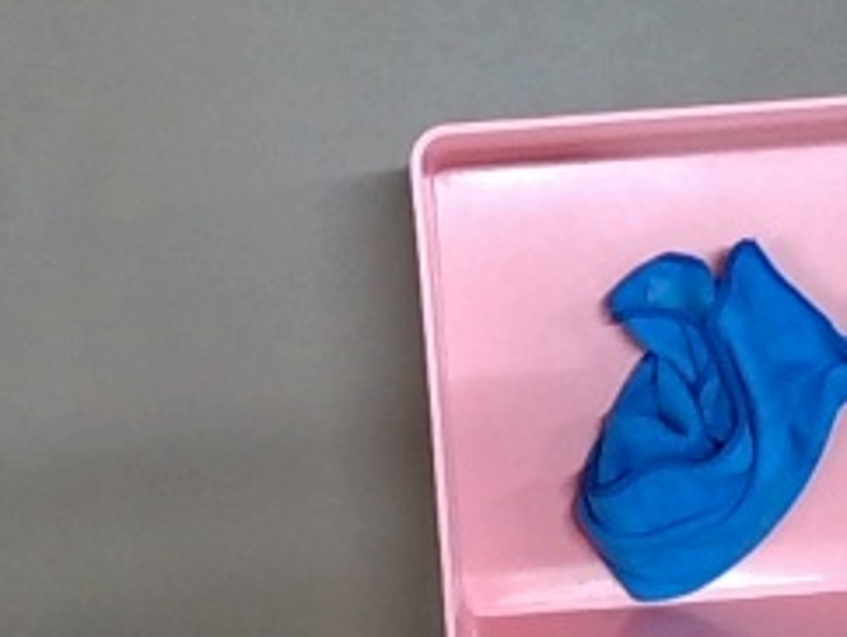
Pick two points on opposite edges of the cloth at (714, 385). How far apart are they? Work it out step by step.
Real size ≈ 14.6 cm
Edges: (581, 527), (800, 295)
Apparent size = √((800 - 581)² + (527 - 295)²) = 319 px
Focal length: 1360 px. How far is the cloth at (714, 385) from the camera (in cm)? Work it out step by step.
Distance from the camera = focal length × real size / apparent size = 1360 × 14.6 / 319 = 62.2 cm
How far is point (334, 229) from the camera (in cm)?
62.9
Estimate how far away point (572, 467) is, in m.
0.65
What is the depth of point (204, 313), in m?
0.64
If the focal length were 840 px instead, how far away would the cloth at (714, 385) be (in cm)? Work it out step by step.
Distance from the camera = focal length × real size / apparent size = 840 × 14.6 / 319 = 38.4 cm
